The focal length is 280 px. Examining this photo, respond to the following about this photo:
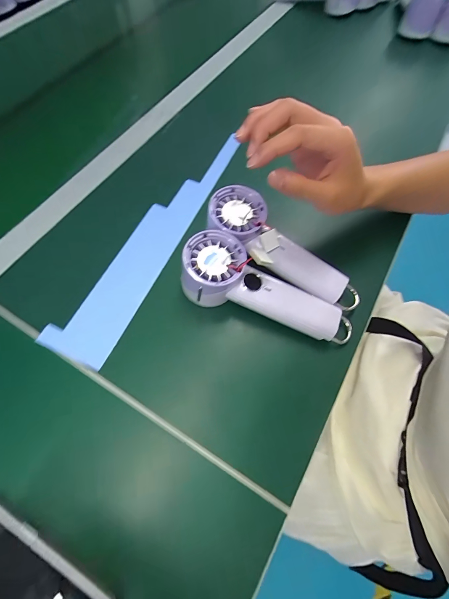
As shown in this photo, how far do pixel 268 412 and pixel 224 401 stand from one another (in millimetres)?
49

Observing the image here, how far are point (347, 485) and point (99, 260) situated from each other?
0.426 metres

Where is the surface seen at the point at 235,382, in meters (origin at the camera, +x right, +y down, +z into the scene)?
(0.012, 0.095, 0.325)

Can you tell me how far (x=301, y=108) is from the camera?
0.742 feet

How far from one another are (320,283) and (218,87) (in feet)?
1.405

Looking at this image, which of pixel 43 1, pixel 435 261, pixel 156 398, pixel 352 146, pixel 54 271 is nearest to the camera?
pixel 352 146

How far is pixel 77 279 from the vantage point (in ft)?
1.199

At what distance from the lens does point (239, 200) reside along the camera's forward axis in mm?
320

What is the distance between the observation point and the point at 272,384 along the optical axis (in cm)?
31.9

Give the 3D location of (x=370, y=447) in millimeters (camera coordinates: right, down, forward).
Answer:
(173, 175, 337)

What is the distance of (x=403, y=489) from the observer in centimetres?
30.5

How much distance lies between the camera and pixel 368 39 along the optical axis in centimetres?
62.5

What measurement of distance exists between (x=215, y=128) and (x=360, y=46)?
42.0cm

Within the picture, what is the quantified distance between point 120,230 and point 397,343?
1.377 feet

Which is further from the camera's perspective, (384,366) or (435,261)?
(435,261)

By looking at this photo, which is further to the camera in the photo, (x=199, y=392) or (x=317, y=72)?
(x=317, y=72)

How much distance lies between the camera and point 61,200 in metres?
0.389

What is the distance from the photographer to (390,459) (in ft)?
1.056

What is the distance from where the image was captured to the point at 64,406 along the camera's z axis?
0.336m

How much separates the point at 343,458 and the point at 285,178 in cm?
33.7

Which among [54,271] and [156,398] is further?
[54,271]

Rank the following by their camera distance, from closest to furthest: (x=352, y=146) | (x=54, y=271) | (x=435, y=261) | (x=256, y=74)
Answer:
(x=352, y=146) → (x=54, y=271) → (x=256, y=74) → (x=435, y=261)

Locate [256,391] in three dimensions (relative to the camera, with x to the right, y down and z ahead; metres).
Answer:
(0.036, 0.103, 0.319)
